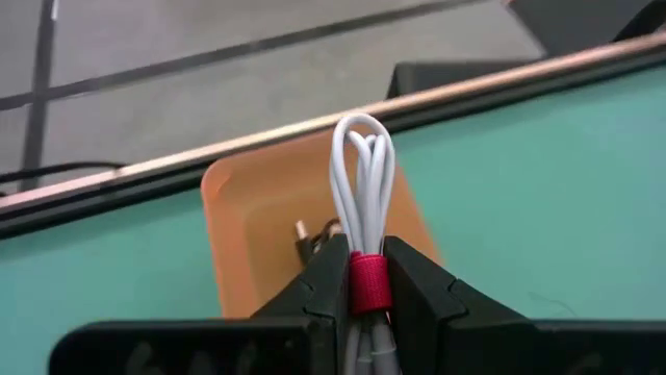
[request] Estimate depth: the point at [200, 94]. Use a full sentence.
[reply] Judging by eye, the point at [200, 94] is 1.44 metres from the camera.
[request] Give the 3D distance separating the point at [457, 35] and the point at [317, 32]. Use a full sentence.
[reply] Measured in 3D, the distance from the point at [457, 35] to the point at [317, 32] is 0.66 metres.
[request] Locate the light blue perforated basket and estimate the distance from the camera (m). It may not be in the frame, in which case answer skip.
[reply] skip
